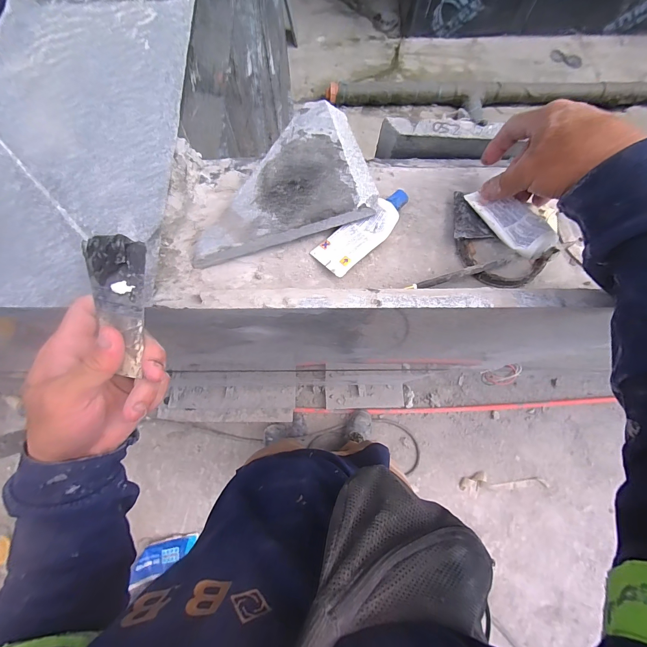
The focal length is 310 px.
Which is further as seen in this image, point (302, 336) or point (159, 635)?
point (302, 336)

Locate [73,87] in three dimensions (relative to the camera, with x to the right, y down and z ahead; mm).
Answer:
(-248, -233, 310)

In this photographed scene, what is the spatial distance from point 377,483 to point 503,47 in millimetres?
2474

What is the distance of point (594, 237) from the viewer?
229 millimetres

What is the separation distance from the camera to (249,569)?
0.25 m

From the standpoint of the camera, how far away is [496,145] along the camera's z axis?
307 mm

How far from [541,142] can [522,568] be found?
4.945 feet

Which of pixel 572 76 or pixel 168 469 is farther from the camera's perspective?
pixel 572 76

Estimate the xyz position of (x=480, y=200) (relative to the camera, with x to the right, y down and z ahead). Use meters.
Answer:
(0.159, -0.125, 0.318)

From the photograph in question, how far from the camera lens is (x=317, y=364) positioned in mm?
1384

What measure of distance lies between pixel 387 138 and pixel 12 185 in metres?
0.36

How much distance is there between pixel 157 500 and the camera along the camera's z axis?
131.3 cm

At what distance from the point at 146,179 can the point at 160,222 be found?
4.6 cm

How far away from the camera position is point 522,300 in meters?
0.27

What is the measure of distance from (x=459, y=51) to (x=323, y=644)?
97.71 inches

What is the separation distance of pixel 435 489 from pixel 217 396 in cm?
97.4

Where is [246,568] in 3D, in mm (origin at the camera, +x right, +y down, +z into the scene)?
(-60, 192, 247)

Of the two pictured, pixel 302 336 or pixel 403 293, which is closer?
pixel 403 293

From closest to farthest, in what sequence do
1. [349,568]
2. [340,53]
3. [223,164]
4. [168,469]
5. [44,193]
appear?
[349,568]
[44,193]
[223,164]
[168,469]
[340,53]

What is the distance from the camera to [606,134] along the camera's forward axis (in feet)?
0.69

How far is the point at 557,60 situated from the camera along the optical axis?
5.805 ft

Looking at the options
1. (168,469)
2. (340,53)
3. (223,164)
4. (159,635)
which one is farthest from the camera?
(340,53)

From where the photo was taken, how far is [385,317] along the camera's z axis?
1.41 meters
